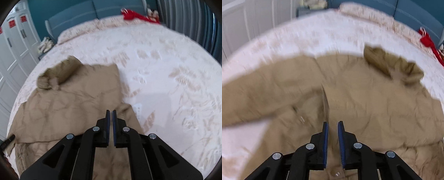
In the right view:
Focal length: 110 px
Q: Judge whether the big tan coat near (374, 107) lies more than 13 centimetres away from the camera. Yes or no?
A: Yes
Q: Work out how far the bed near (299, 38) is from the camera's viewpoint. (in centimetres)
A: 41.0 centimetres or so.
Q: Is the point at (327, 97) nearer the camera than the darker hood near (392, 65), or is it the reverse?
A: the point at (327, 97)
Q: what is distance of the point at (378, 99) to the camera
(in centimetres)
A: The point at (378, 99) sits about 22.8 centimetres away.
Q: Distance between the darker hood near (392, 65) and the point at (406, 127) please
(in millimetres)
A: My estimate is 252 millimetres.
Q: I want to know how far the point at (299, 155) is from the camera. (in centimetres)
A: That's 6.2 centimetres.
